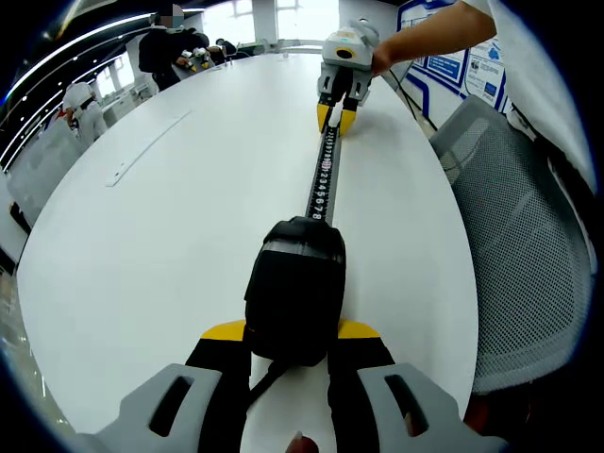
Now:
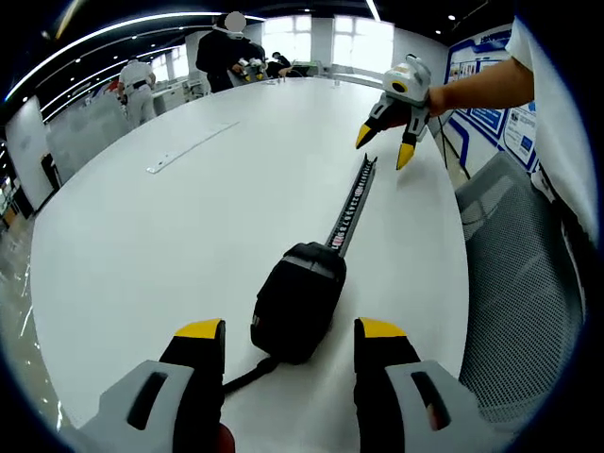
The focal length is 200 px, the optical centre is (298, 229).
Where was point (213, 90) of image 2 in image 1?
[161, 88]
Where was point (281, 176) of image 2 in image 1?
[244, 155]
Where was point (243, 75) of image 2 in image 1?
[189, 67]
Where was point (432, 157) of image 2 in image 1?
[399, 109]
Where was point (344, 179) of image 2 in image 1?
[312, 145]
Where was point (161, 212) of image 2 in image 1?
[127, 225]
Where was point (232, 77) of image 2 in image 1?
[178, 71]
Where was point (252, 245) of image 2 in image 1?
[227, 236]
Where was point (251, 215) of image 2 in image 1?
[219, 204]
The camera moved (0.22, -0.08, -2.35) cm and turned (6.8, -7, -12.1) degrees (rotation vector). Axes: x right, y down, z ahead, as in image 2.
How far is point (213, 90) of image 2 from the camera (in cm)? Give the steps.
Match in image 1: (161, 88)
Lens distortion: too large to triangulate
Estimated depth ≈ 119.0 cm
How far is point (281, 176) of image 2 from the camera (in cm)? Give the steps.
Match in image 1: (244, 155)
Lens distortion: too large to triangulate
Estimated depth ≈ 31.6 cm
